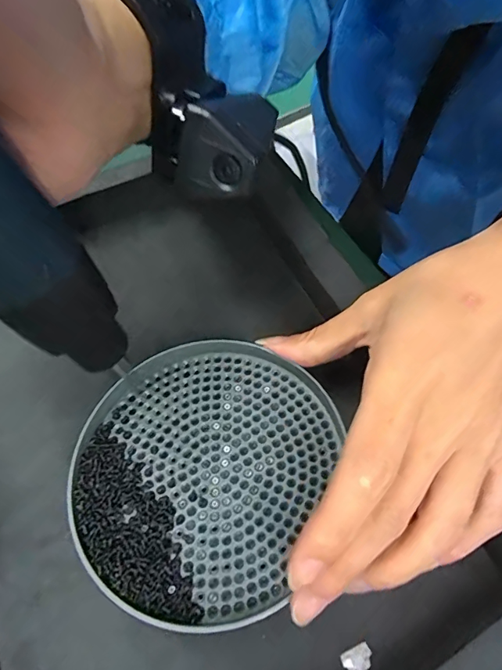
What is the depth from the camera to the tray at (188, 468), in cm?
18.9
